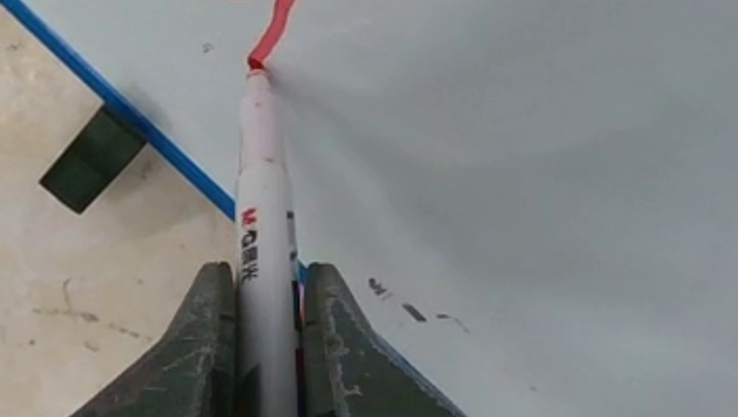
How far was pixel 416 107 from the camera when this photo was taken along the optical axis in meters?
0.169

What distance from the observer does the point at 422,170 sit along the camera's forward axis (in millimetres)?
180

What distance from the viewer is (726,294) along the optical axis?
16.5 centimetres

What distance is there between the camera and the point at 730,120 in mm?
142

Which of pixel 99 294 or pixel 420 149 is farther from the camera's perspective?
pixel 99 294

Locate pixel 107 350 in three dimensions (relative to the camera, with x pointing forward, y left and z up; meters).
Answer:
(0.244, 0.071, -0.039)

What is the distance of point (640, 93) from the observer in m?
0.146

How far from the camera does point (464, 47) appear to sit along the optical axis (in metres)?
0.155

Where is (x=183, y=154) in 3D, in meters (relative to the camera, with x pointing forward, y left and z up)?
(0.214, 0.045, 0.013)

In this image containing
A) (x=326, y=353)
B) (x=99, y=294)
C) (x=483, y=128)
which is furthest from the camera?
(x=99, y=294)

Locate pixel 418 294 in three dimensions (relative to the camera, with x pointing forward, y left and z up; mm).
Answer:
(207, -11, -19)

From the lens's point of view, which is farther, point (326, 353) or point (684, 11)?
point (684, 11)

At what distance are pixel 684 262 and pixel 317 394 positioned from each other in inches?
3.77

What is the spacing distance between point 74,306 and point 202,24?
10.0cm

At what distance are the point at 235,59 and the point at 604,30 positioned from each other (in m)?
0.076

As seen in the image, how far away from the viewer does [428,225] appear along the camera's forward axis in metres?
0.190

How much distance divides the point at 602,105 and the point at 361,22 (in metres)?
0.044

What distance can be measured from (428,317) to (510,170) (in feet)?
0.177

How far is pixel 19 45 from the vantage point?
23.0 cm

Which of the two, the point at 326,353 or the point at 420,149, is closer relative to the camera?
the point at 326,353

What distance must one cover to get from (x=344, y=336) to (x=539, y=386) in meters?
0.113

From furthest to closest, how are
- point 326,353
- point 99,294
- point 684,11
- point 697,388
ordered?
point 99,294 → point 697,388 → point 684,11 → point 326,353

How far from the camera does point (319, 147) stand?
0.190 m
